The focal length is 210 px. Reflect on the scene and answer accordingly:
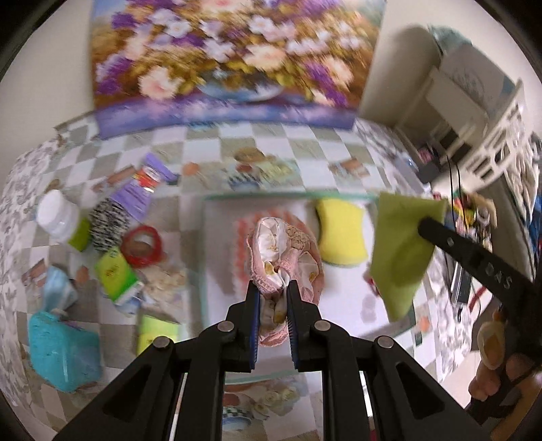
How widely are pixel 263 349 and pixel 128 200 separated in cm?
26.8

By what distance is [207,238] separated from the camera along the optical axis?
0.874 feet

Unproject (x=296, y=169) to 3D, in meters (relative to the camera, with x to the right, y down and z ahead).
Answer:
(0.047, -0.111, 0.351)

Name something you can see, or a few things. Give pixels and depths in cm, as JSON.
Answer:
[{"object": "white tray", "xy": [217, 258], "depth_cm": 25.8}]

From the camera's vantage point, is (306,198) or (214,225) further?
(306,198)

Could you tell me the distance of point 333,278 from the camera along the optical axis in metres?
0.277

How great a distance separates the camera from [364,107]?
0.477 m

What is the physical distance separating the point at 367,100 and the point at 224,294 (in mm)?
602

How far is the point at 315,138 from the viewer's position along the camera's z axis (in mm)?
401

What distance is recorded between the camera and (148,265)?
23.8cm

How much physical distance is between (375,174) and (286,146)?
0.661 feet

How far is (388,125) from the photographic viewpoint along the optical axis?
0.538 meters

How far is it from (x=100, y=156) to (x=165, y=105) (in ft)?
0.543

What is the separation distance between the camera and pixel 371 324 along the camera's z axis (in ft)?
0.848

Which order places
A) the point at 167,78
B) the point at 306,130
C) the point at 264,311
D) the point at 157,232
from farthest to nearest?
the point at 306,130 → the point at 167,78 → the point at 157,232 → the point at 264,311

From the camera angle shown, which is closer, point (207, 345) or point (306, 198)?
point (207, 345)

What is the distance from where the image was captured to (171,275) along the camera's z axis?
0.789 ft

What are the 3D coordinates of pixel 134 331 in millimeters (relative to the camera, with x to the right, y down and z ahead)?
(-170, 123, 199)
